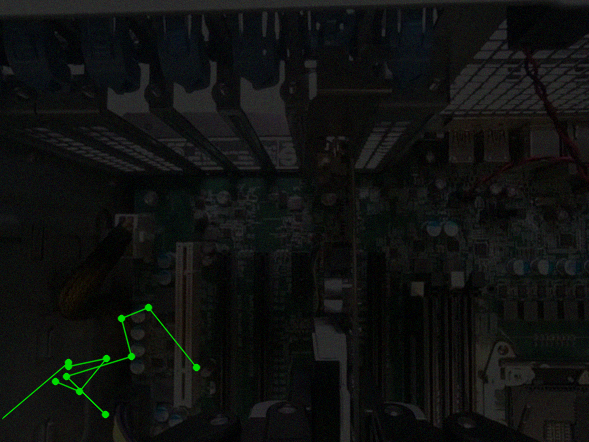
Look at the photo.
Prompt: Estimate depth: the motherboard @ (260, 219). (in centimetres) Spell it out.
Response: Twenty-three centimetres

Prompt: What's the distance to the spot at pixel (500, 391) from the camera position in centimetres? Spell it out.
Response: Twenty-one centimetres

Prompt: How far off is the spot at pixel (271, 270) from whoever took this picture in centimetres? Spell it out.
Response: Twenty-two centimetres

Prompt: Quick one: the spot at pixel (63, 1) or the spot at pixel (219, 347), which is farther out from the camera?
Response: The spot at pixel (219, 347)

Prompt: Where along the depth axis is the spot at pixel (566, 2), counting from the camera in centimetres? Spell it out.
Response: Eight centimetres

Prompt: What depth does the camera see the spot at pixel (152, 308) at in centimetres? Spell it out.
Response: Twenty-three centimetres

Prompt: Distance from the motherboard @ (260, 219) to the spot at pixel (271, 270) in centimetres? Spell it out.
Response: Three centimetres

